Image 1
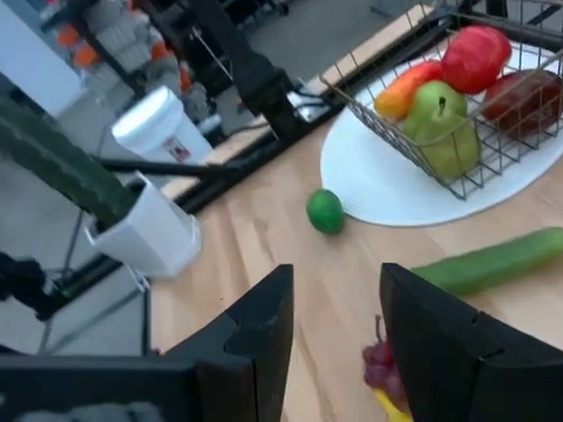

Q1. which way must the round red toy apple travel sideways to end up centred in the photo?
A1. left

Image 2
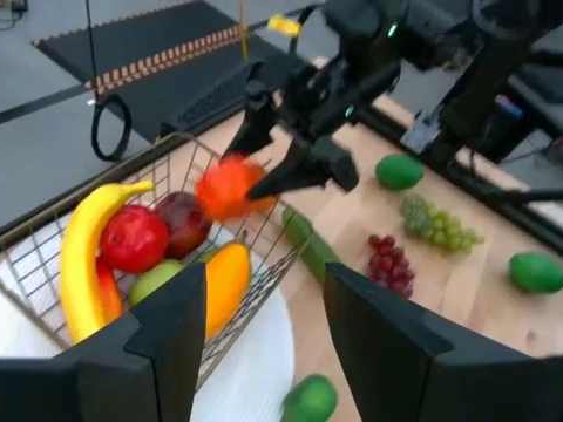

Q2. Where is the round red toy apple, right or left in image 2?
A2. left

